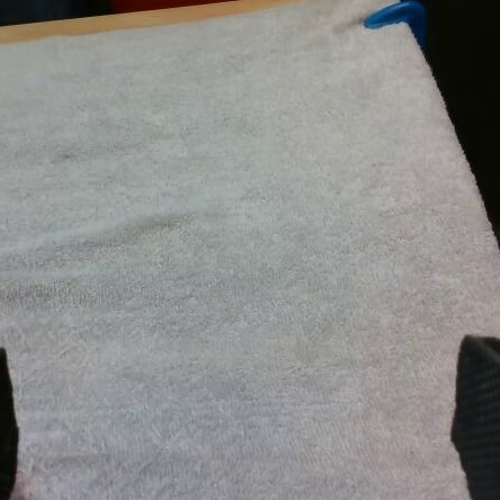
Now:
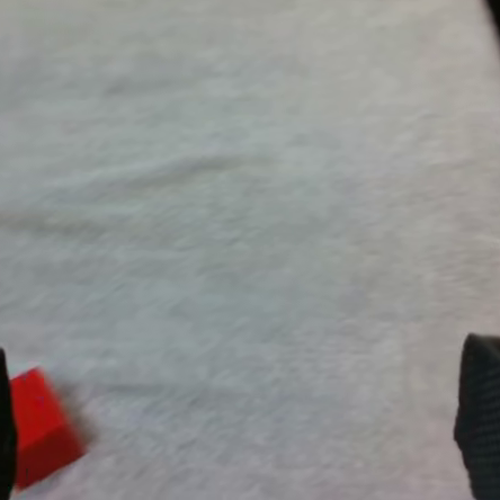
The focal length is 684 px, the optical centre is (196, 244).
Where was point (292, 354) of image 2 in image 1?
[249, 409]
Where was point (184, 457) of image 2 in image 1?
out of view
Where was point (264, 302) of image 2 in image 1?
[218, 357]
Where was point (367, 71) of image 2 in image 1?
[313, 126]
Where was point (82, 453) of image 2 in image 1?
out of view
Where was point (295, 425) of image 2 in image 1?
[255, 485]
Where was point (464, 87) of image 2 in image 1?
[409, 135]
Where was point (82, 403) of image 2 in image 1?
[25, 478]
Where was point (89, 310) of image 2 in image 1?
[34, 377]
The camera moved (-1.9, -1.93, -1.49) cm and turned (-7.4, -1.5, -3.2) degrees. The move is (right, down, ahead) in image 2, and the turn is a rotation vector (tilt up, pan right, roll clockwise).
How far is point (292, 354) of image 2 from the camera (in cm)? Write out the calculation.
Same point in image 1: (249, 409)
Lens distortion: small
With the camera's turn undone = (249, 409) rotated by (7.4, 1.5, 3.2) degrees = (259, 321)
Disparity in x = 259 - 292 = -33 px
Pixels from centre = 259 - 196 = 63 px
Depth = (focal length * move right - pixels from centre * move ahead) / disparity = (684 * (-1.9) - 63 * (-1.49)) / (-33) = (-1299.6 - (-93.87)) / (-33) = -1205.73 / (-33) = 36.5 cm
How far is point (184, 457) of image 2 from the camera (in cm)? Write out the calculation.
Same point in image 1: out of view, so can't triangulate
Estimated depth ≈ 34.5 cm
